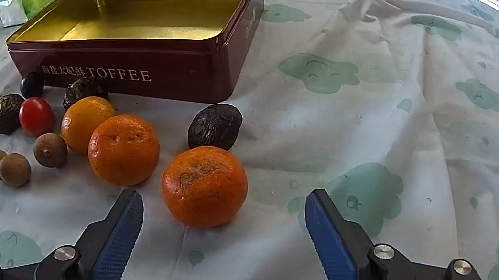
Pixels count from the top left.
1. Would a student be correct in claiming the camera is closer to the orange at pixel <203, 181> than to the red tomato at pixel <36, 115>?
yes
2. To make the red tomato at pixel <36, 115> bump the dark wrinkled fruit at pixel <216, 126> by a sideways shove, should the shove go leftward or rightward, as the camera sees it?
rightward
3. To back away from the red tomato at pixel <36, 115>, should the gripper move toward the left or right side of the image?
right
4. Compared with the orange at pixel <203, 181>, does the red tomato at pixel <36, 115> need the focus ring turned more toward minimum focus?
no
